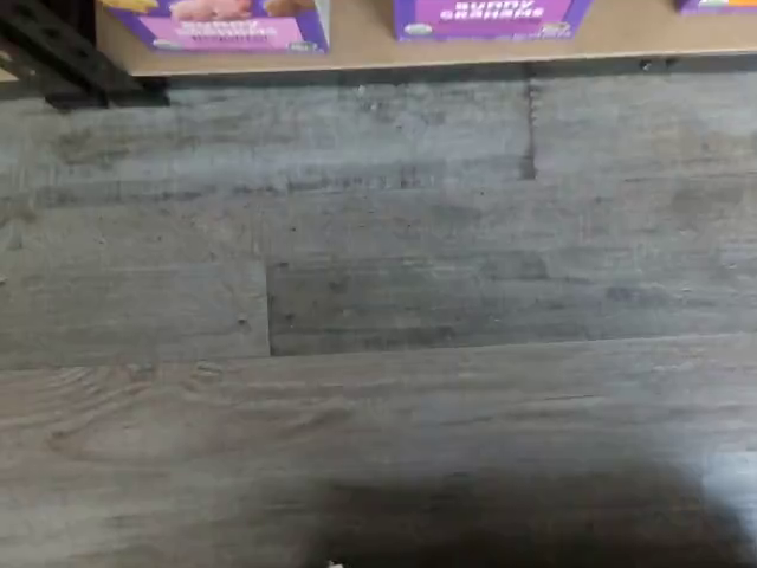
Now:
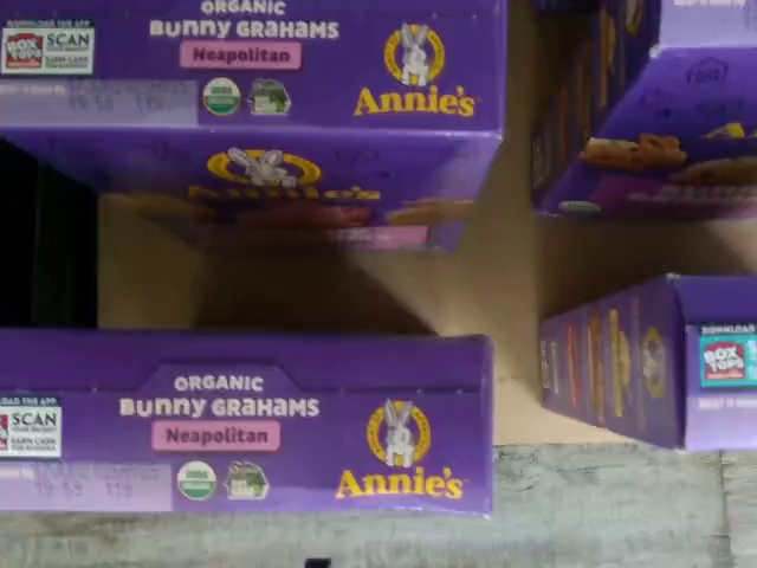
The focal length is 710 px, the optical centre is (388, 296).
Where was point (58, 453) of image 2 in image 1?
out of view
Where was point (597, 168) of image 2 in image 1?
out of view
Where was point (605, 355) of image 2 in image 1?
out of view
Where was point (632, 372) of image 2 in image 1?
out of view
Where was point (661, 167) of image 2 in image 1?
out of view
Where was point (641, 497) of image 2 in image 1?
[475, 132]
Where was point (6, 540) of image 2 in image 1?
[33, 168]
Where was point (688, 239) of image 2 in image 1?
out of view
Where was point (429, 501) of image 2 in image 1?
out of view
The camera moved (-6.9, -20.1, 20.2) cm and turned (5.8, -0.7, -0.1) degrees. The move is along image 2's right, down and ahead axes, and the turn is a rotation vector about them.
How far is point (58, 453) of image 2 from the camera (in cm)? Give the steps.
In image 1: out of view, so can't triangulate
Estimated depth ≈ 17.8 cm
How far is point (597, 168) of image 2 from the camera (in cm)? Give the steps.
In image 1: out of view, so can't triangulate
Estimated depth ≈ 30.9 cm
